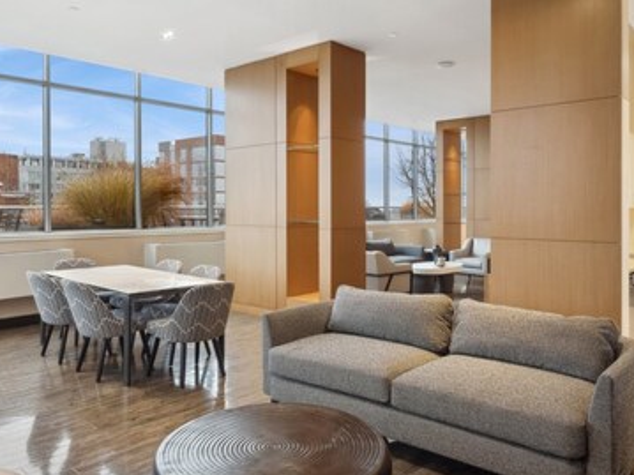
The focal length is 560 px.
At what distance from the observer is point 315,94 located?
24.8 feet

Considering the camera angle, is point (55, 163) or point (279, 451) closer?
point (279, 451)

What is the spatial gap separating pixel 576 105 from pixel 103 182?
20.4 feet

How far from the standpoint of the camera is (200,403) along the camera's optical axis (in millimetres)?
4188

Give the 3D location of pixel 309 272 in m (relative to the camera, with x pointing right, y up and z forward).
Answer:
(-0.10, -0.46, 7.52)

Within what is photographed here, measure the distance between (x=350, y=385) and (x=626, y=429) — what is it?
1442 mm

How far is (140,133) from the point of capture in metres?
8.24

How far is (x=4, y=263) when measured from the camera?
6.56 m

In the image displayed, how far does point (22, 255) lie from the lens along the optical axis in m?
6.71

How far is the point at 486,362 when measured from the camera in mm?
3353

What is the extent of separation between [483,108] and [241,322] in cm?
691

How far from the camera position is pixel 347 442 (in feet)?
8.15

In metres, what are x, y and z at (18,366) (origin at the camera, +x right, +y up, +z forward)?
(-2.74, -1.18, 5.18)

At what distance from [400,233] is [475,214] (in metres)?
1.80

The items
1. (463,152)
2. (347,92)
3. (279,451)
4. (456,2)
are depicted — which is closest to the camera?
(279,451)

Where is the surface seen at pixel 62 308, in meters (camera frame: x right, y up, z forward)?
(-2.28, -0.63, 5.03)

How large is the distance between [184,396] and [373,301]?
1.64m

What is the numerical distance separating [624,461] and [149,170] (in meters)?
7.25

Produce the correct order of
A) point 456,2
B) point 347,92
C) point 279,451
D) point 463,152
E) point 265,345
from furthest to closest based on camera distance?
1. point 463,152
2. point 347,92
3. point 456,2
4. point 265,345
5. point 279,451

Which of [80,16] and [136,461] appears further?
[80,16]

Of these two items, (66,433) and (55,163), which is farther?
(55,163)

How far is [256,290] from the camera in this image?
753cm

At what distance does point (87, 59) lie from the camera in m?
7.04
